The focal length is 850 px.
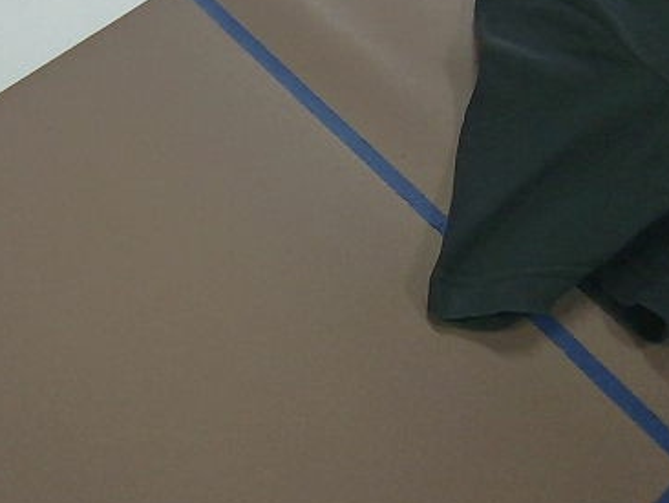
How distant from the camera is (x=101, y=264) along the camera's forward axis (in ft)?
1.478

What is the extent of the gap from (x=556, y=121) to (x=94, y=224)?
0.266 metres

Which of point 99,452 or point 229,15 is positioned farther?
point 229,15

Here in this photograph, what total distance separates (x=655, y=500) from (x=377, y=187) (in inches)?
7.92

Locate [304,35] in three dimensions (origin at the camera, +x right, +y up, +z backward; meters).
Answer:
(-0.018, 0.133, -0.517)

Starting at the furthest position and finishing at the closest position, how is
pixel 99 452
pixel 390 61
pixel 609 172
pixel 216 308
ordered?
1. pixel 390 61
2. pixel 609 172
3. pixel 216 308
4. pixel 99 452

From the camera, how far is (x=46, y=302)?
0.441 metres

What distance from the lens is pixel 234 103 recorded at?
1.625 feet

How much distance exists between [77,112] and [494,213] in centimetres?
24.6

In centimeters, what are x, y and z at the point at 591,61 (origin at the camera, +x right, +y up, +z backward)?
(15.1, 11.2, -50.9)

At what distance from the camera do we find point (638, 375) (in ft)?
1.425

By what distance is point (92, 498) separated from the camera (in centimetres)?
40.1

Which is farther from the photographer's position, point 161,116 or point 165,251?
point 161,116

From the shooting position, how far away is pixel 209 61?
507 mm

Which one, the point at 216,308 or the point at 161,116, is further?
the point at 161,116

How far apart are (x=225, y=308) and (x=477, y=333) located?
0.422 feet

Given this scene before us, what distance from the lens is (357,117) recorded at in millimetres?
494

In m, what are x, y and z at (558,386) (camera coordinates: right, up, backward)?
(0.107, -0.065, -0.431)

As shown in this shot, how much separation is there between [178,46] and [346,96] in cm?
10.9

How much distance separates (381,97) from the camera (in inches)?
19.72

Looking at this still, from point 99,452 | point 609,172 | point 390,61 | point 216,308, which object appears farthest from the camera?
point 390,61

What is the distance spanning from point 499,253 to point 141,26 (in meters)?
0.258

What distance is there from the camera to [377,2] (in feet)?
1.741
